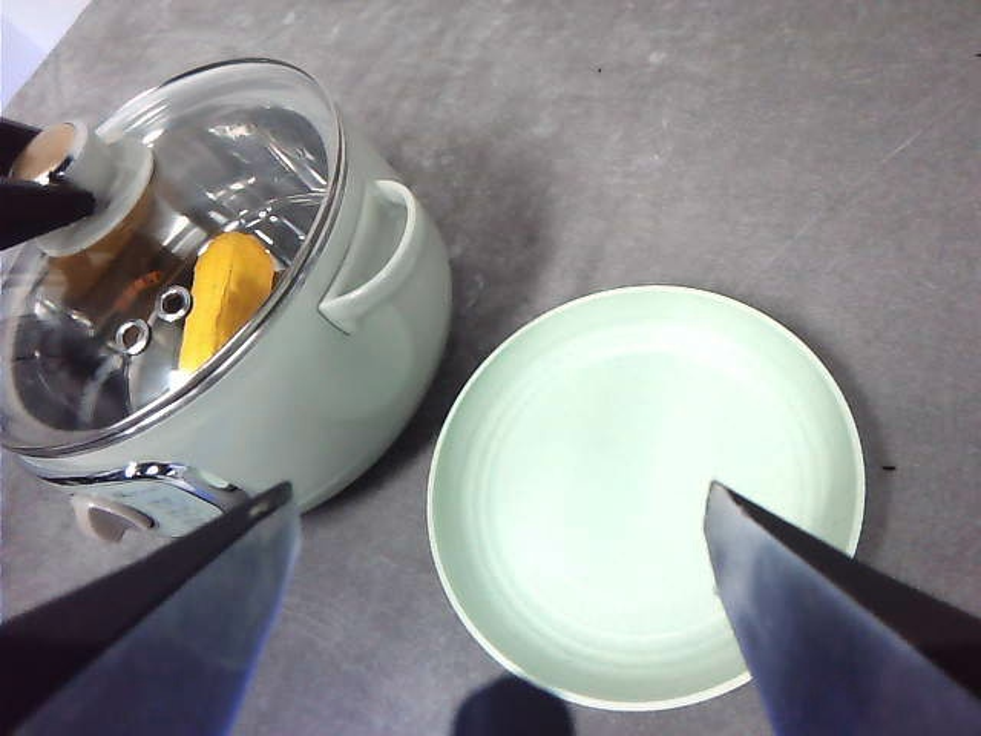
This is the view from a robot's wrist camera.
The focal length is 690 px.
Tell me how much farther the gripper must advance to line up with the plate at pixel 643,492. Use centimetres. Roughly 17.6 cm.
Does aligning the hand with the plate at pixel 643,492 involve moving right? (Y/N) Y
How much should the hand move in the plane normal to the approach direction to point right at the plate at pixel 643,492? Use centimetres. Right by 6.9 cm and down by 10.7 cm.
